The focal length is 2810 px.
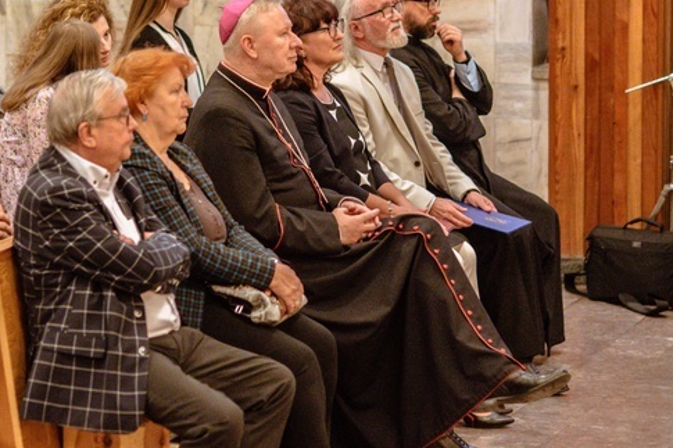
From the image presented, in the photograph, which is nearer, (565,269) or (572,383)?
(572,383)

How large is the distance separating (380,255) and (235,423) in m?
1.68

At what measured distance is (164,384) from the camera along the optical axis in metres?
6.54

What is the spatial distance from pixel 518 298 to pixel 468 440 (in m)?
1.01

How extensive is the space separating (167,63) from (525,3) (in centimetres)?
509

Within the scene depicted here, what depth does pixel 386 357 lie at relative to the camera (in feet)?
26.6

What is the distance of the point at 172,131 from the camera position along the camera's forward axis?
7160 mm

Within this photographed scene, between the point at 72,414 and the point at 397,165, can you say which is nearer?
the point at 72,414

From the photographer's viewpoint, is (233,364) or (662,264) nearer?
(233,364)

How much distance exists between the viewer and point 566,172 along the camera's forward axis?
12.0 m

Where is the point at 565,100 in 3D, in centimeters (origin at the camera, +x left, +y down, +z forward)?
(-97, -52, 1196)

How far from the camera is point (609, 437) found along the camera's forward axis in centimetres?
863

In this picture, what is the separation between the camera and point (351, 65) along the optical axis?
9590mm

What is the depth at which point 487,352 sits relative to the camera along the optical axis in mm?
7952

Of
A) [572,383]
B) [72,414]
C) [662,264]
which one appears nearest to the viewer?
[72,414]

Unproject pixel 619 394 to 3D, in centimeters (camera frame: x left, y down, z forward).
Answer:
(-94, 57, 940)

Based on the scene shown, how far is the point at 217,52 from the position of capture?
13.1 metres

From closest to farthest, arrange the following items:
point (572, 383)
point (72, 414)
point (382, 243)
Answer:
1. point (72, 414)
2. point (382, 243)
3. point (572, 383)

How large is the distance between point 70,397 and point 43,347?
0.13 metres

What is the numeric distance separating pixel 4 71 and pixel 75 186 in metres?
7.09

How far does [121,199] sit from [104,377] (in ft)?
1.93

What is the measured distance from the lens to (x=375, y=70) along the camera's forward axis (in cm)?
969

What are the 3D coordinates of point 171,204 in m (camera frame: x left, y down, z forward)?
(0.42, -0.05, 7.11)
